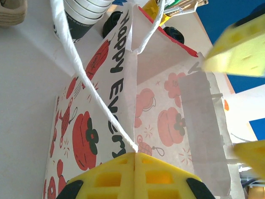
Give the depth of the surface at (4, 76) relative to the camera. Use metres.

0.293 metres

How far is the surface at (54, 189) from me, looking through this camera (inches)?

8.5 inches

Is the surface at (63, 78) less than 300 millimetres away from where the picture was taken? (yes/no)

no

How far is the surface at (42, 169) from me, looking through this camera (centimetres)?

28.3 centimetres

